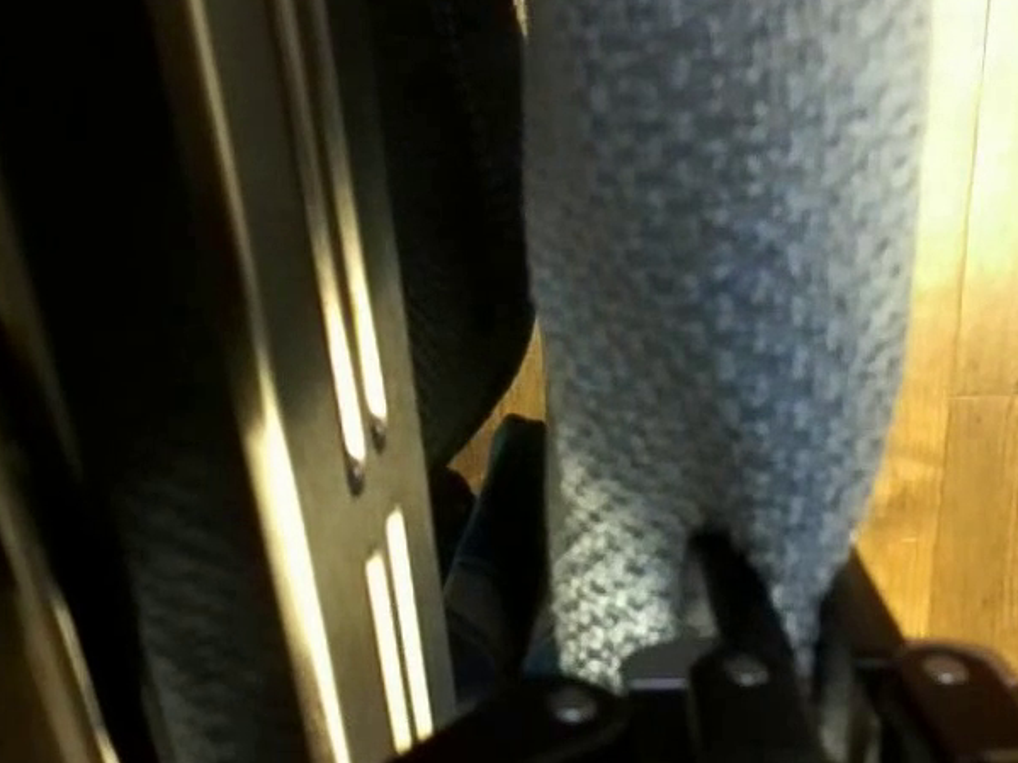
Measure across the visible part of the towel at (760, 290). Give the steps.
Real size ≈ 4.7 cm
Edge pixels: (531, 290), (910, 290)
Size in the image = 910 − 531 = 379 px
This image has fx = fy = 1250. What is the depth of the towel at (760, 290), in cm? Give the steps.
Distance = focal length × real size ÷ size in the image = 1250 × 4.7 ÷ 379 = 15.5 cm
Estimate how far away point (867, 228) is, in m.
0.15
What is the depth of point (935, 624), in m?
1.18
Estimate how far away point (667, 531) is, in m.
0.16
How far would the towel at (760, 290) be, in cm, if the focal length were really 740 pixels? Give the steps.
Distance = focal length × real size ÷ size in the image = 740 × 4.7 ÷ 379 = 9.2 cm
